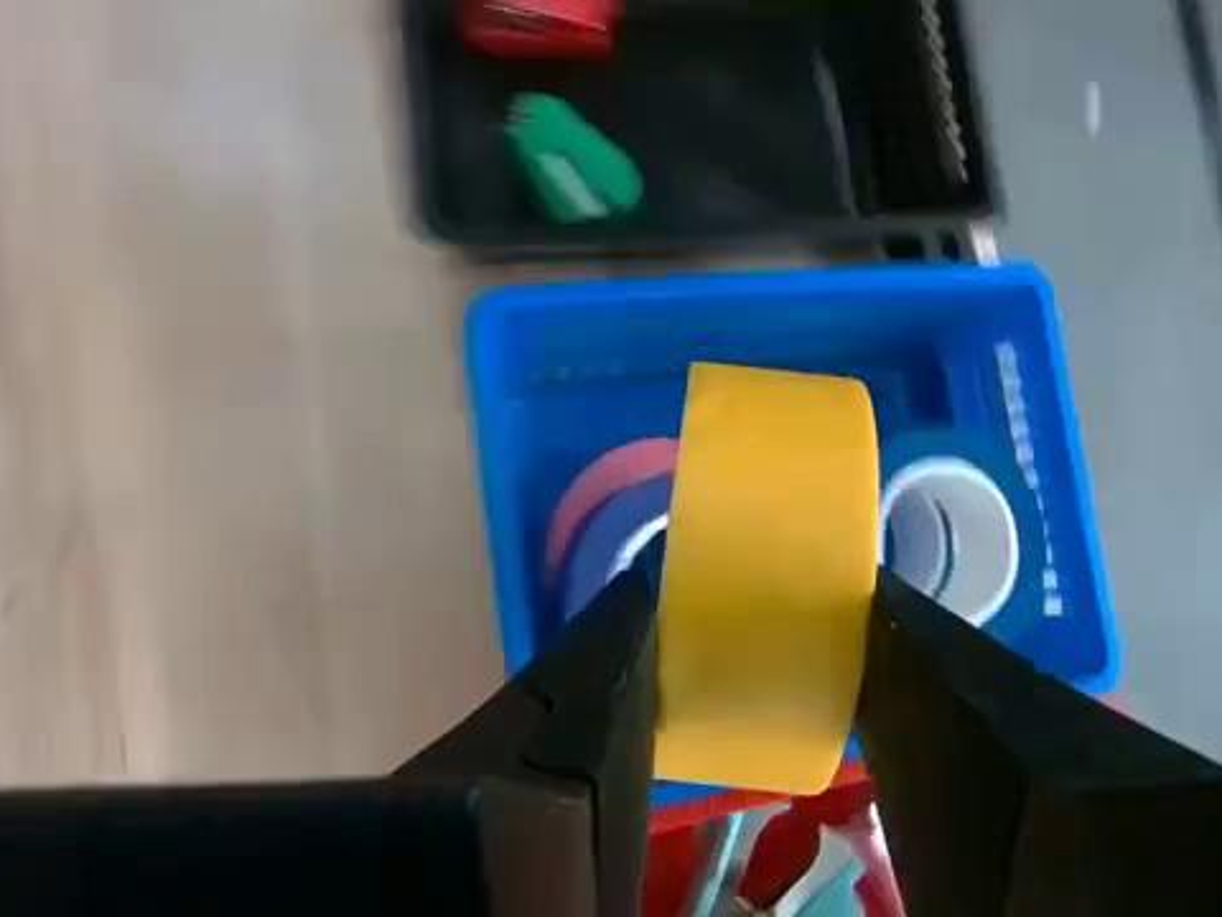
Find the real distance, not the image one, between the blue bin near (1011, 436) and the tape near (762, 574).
6.3 inches.

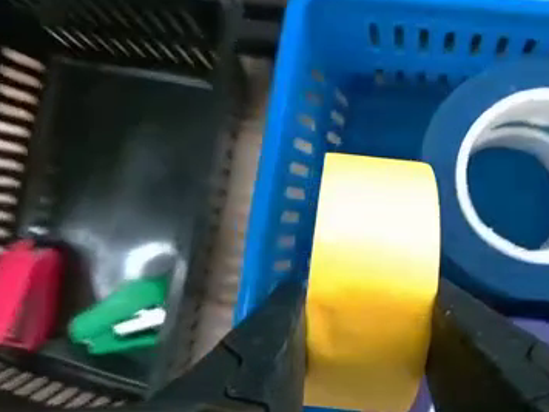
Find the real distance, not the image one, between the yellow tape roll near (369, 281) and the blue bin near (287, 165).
2.1 inches.

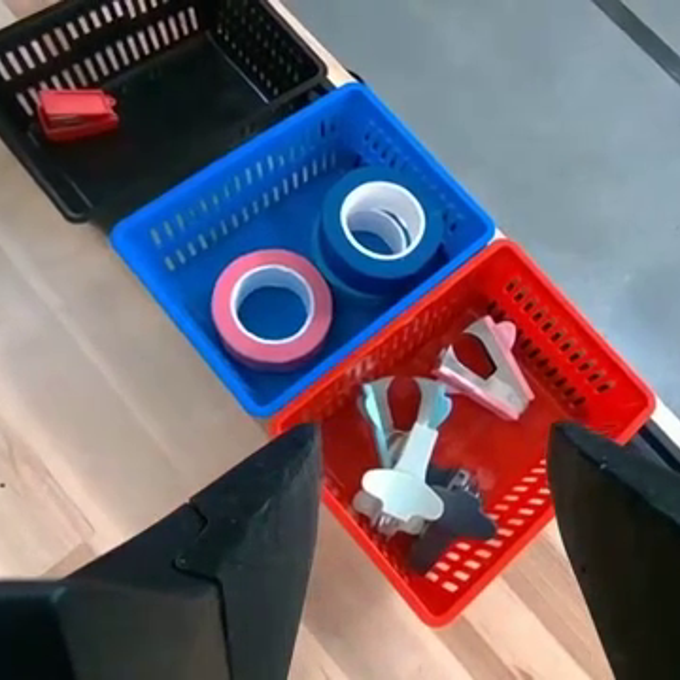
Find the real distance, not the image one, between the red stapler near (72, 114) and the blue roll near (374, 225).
6.8 inches.

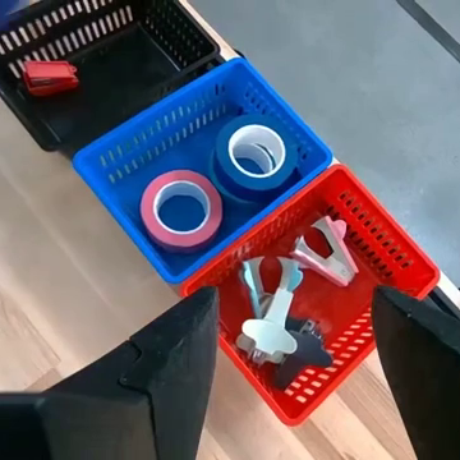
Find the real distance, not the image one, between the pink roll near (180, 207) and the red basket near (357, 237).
5.6 inches.

